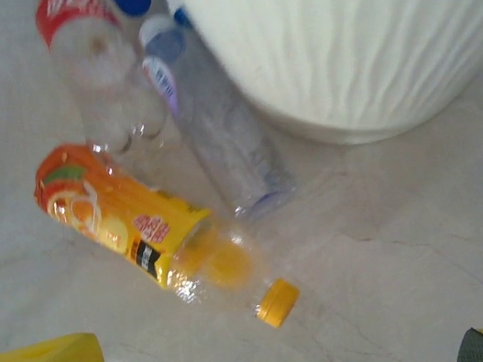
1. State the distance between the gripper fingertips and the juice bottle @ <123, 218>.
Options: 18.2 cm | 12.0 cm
18.2 cm
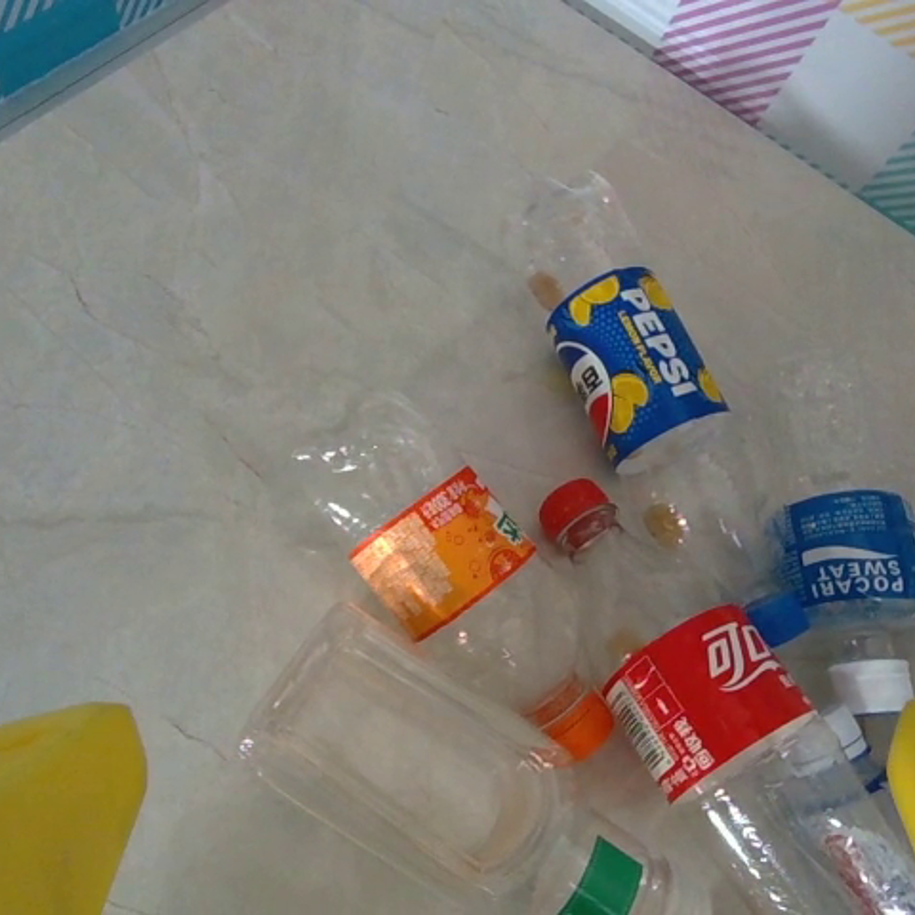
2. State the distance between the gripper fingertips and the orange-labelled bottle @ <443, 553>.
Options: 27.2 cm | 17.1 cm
17.1 cm
